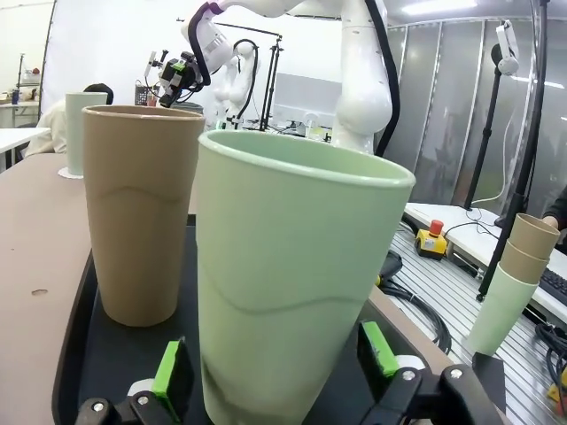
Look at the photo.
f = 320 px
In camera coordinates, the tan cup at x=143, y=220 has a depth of 19 centimetres.
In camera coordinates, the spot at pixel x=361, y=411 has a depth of 18 centimetres.
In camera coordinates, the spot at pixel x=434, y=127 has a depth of 294 centimetres.
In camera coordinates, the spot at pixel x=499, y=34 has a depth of 86 centimetres.
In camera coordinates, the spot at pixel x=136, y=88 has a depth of 250 centimetres.
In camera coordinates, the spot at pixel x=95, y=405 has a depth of 7 centimetres.
